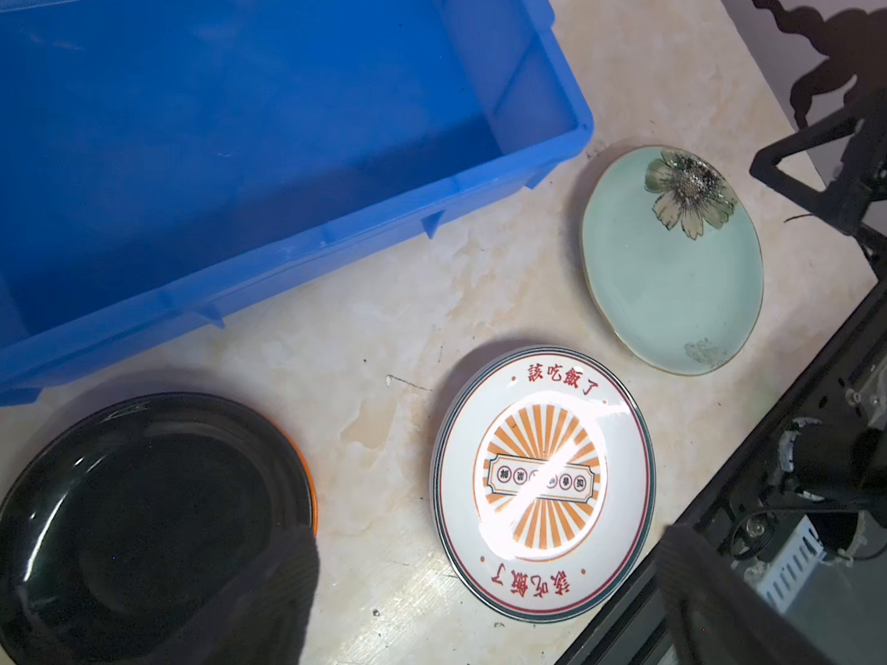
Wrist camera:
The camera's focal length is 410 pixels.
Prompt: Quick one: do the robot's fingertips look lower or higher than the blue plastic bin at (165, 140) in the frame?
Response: The robot's fingertips are lower in the frame.

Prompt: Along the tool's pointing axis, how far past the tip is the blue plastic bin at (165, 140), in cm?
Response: Around 23.4 cm forward.

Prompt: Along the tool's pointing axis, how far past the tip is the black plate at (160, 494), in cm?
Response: Around 11.5 cm forward.

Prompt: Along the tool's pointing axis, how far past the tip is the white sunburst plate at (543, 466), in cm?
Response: Around 17.9 cm forward.

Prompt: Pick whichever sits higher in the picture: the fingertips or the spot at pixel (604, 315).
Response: The spot at pixel (604, 315) is higher in the picture.

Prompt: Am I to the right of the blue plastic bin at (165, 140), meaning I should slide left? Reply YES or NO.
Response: YES

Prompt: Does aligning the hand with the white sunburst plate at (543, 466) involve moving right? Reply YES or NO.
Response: YES

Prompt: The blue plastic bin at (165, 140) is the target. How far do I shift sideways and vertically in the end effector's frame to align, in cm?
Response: The in-plane displacement from the gripper axis to the blue plastic bin at (165, 140) amounts to 20.5 cm to the left and 6.7 cm up.

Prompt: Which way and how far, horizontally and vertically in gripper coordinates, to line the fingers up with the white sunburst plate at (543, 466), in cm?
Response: To center the white sunburst plate at (543, 466) on the tool axis, the gripper moves 5.3 cm to the right and 15.0 cm down.

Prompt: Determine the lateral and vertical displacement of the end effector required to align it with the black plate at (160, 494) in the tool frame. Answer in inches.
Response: The in-plane displacement from the gripper axis to the black plate at (160, 494) amounts to 7.4 in to the left and 4.1 in down.

